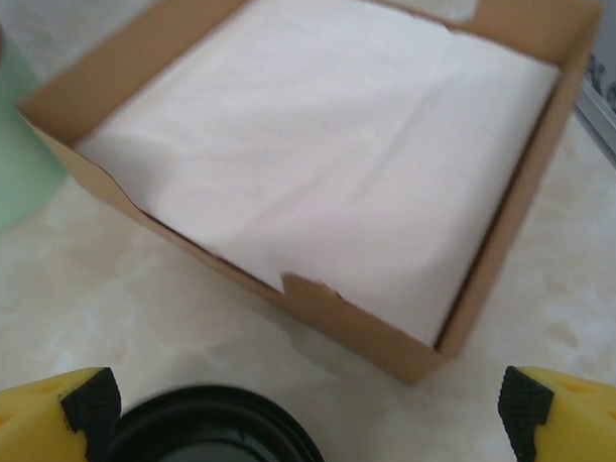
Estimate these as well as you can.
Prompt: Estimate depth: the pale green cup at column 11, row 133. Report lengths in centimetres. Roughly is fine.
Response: 18

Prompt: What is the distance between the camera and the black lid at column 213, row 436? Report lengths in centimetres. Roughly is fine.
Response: 14

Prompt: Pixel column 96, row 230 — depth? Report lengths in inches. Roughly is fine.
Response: 8

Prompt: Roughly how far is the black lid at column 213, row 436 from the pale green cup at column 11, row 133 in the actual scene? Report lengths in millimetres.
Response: 165

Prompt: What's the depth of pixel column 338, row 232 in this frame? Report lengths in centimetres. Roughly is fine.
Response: 18

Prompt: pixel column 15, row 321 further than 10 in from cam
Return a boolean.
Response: False

